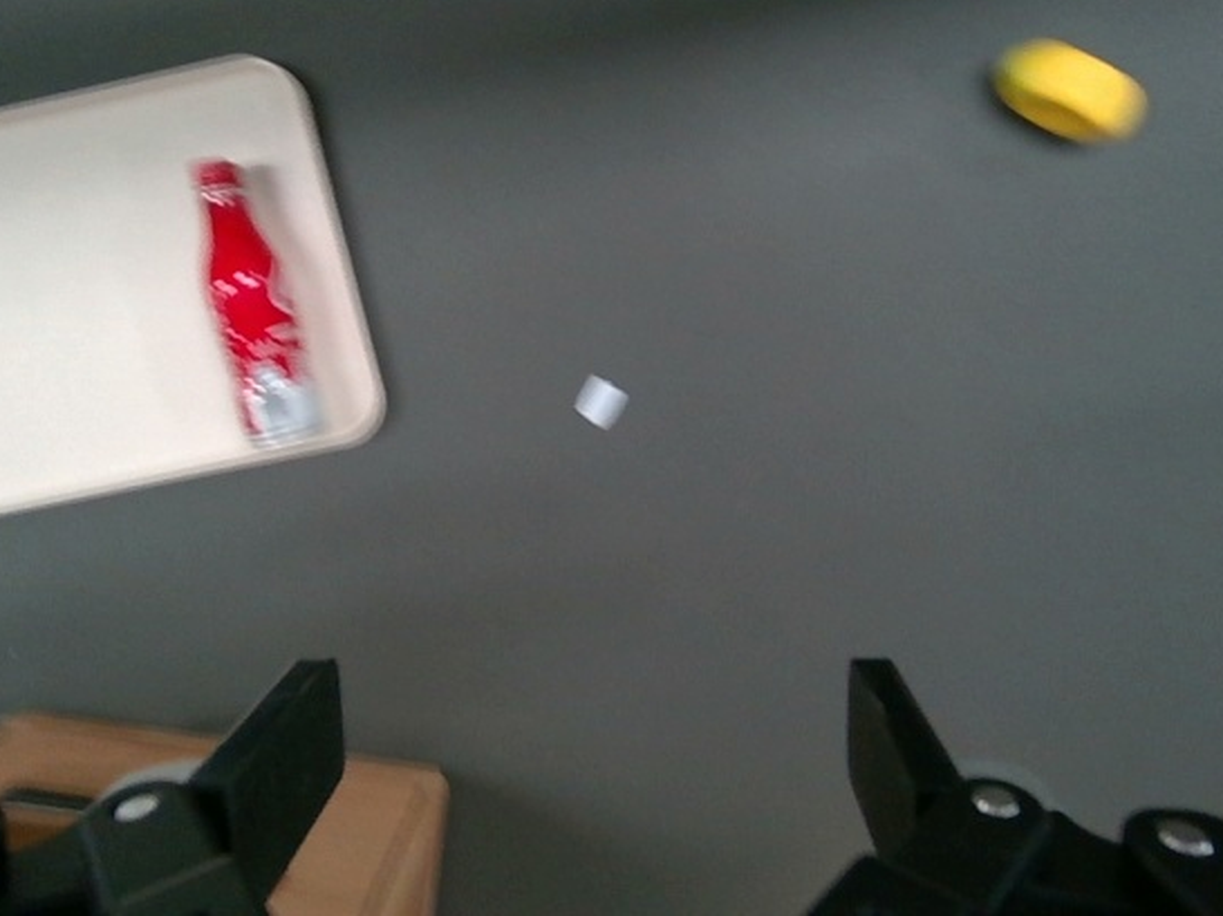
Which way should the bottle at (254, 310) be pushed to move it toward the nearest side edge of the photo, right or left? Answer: left
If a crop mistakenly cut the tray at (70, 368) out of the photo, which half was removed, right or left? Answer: left
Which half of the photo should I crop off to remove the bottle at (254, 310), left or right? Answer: left
